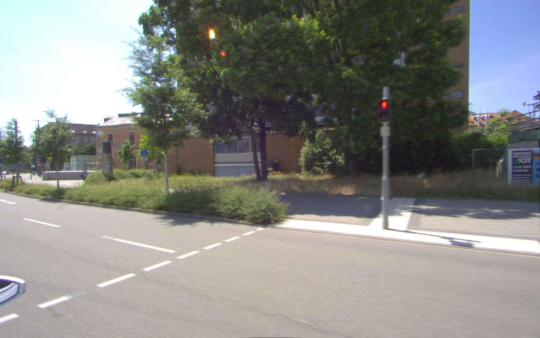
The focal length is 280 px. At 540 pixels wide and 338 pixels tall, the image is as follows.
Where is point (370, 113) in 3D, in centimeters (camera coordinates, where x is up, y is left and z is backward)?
(279, -481, -1321)

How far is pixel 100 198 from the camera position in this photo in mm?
13062

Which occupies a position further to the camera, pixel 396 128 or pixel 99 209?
pixel 396 128

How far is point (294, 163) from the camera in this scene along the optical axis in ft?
96.7

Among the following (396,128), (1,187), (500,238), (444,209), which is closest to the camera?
(500,238)

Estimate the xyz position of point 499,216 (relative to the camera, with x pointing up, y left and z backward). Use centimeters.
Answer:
(-119, -668, -807)

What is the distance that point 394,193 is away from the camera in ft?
42.0

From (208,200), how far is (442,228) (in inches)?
276

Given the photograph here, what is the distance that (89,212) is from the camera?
36.4 feet

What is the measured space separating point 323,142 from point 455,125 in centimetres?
1390

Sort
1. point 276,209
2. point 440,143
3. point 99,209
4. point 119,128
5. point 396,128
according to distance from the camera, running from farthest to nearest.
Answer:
point 119,128
point 440,143
point 396,128
point 99,209
point 276,209

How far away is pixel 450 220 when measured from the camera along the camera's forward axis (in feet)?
26.0

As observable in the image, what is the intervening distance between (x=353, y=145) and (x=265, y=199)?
7265 mm

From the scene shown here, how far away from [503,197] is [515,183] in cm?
163

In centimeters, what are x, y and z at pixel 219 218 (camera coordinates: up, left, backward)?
(-136, 161, -880)

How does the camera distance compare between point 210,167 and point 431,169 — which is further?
point 210,167

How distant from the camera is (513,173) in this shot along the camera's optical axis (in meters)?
12.4

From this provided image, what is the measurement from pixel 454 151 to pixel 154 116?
20965 mm

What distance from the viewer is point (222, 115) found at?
19.0 meters

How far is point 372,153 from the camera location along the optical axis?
69.8 feet

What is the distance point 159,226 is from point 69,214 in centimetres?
502

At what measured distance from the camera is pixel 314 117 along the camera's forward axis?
13.7 metres

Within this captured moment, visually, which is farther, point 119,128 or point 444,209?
point 119,128
